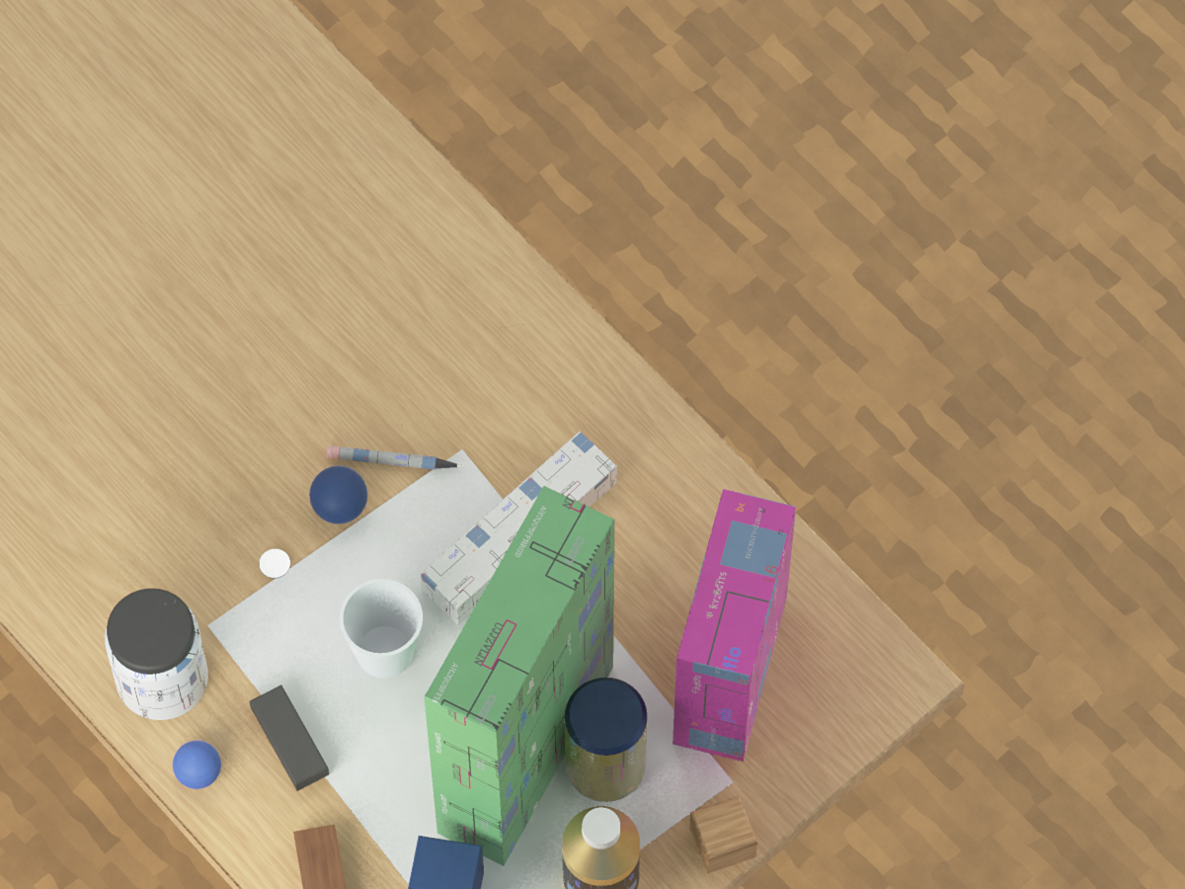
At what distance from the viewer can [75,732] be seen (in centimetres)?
447.0

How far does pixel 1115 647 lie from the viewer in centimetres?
450.4

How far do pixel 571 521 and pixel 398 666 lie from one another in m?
0.325

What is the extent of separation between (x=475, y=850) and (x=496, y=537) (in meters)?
0.286

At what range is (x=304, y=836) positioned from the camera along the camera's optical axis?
3.761 meters

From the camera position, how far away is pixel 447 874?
369.3cm

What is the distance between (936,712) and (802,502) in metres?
0.748

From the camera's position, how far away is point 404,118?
404.4 cm

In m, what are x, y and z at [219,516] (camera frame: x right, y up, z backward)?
(-0.313, -0.060, -3.895)

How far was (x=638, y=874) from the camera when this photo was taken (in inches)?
146.58

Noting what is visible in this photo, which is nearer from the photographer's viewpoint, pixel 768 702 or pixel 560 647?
pixel 560 647

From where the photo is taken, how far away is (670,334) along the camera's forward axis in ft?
15.215

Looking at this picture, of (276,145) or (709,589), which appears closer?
(709,589)

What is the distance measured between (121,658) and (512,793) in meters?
0.337

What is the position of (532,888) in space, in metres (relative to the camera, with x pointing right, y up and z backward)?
(-0.049, -0.360, -3.763)

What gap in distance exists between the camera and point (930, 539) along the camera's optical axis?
4.549 metres

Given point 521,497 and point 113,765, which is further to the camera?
point 113,765
